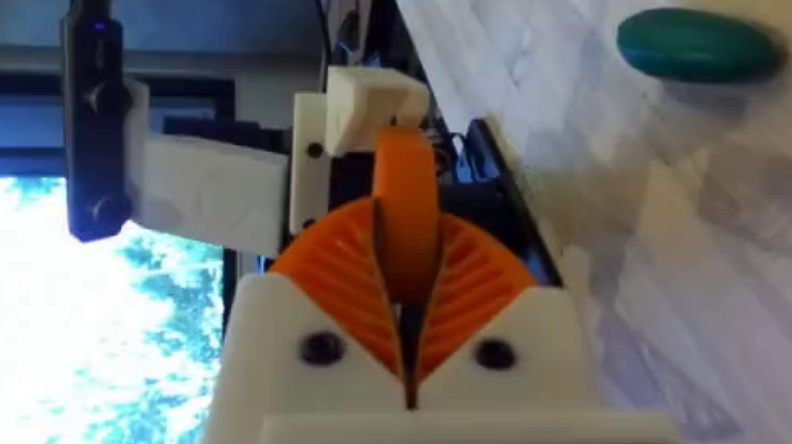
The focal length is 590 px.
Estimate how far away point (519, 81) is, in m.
0.482
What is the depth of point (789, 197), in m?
0.245
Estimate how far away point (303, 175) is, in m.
0.292
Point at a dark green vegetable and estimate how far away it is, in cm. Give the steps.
Location: (681, 44)
Edge pixels: (617, 38), (782, 56)
Size in the image = √((782 - 617)² + (56 - 38)²) = 166 px
Physical size ≈ 8.1 cm
Distance = focal length × physical size / size in the image = 590 × 8.1 / 166 = 28.8 cm
